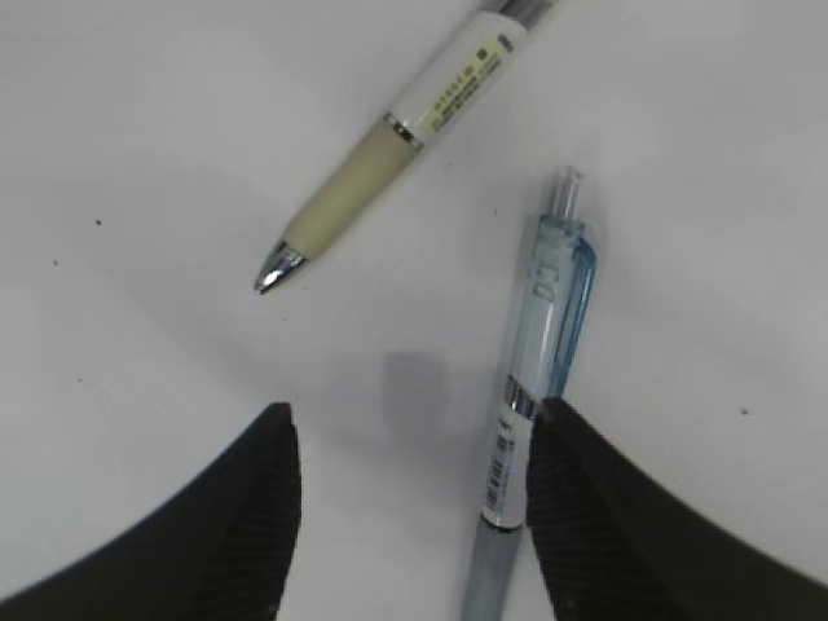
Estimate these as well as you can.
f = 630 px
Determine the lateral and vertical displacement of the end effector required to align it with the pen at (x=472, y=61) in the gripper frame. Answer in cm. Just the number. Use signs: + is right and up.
[1.5, 6.0]
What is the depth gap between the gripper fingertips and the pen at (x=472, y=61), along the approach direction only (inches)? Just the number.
2.0
